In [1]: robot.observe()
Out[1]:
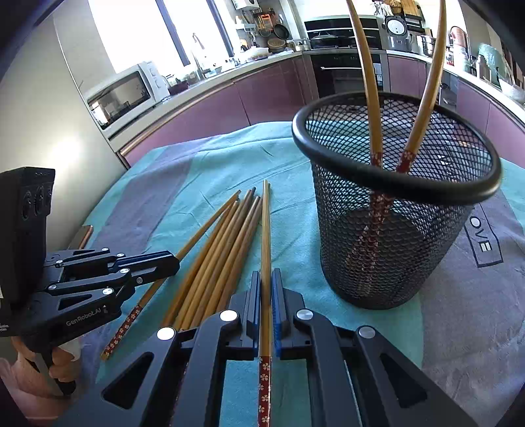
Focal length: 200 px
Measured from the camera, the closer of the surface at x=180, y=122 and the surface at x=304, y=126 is the surface at x=304, y=126.
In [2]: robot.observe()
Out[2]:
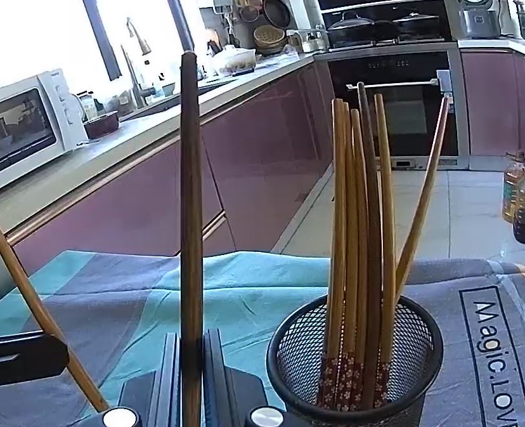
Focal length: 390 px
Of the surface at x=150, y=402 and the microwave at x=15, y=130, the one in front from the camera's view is the surface at x=150, y=402.
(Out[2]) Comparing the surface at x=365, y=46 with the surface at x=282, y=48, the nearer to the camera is the surface at x=365, y=46.
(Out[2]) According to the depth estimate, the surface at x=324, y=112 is 2297 mm from the camera.
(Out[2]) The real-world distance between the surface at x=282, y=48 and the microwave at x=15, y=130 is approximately 2066 mm.
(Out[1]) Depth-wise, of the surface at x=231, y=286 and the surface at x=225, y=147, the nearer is the surface at x=231, y=286.
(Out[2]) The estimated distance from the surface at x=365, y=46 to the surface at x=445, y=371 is 2129 mm.
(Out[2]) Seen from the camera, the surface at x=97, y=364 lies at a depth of 316 mm.
